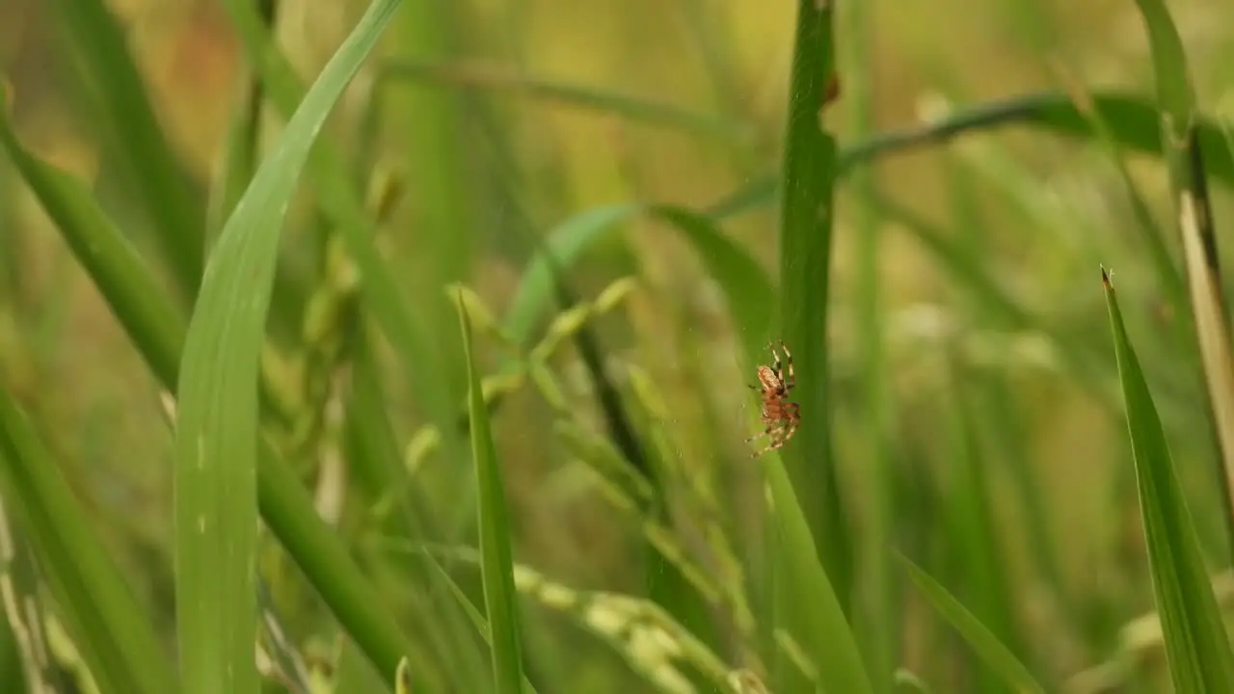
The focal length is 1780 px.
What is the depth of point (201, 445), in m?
0.216
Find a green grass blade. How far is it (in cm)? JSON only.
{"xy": [682, 220], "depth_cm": 25.0}
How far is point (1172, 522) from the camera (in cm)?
22.6
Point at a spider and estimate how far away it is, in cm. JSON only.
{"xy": [776, 402], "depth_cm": 24.9}
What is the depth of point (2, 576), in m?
0.266
